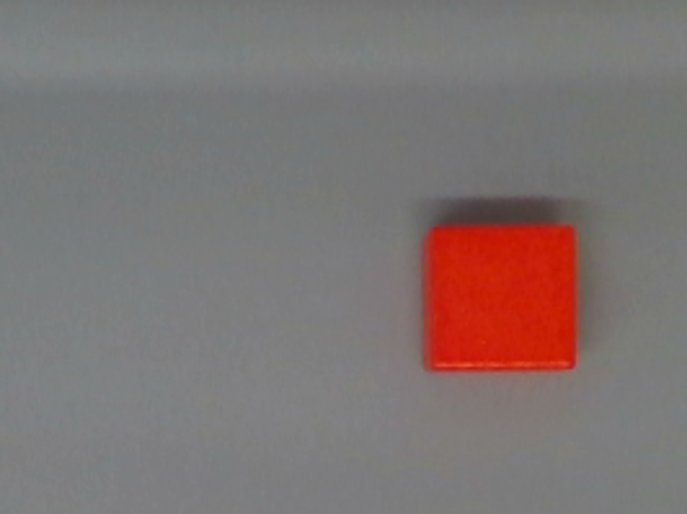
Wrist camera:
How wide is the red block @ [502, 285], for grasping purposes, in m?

0.045

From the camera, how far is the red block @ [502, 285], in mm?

480

